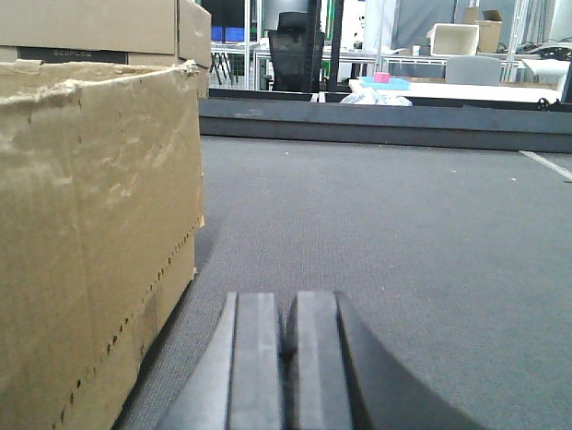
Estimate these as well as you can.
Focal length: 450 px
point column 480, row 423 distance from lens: 0.379 meters
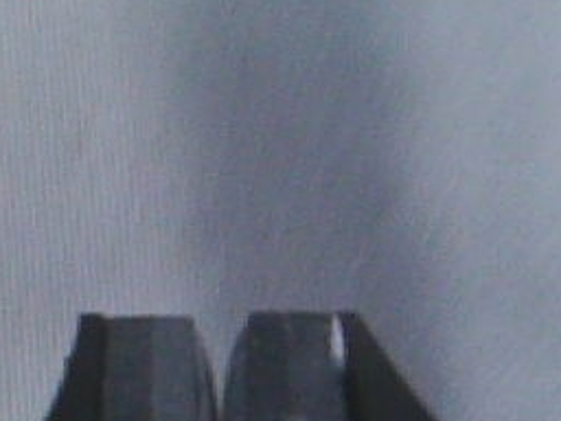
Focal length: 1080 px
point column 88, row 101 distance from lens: 0.298 meters
